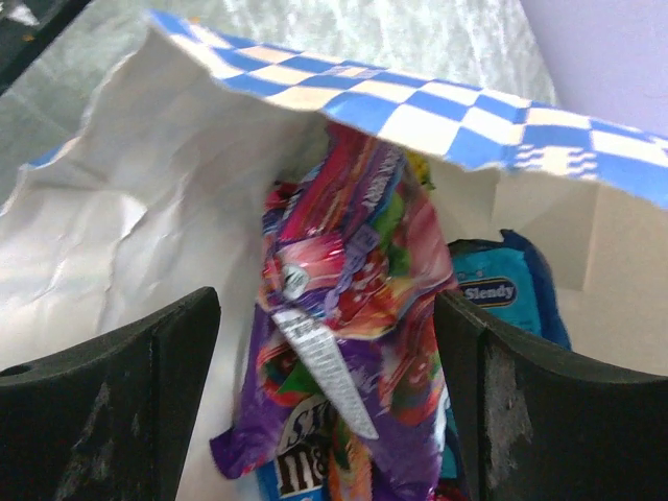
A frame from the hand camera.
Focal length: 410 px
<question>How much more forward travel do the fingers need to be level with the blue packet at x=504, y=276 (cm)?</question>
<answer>About 4 cm</answer>
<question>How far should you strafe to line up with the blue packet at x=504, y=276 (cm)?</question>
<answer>Right 9 cm</answer>
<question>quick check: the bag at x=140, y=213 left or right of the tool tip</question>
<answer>Left</answer>
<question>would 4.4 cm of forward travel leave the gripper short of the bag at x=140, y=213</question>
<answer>Nope</answer>
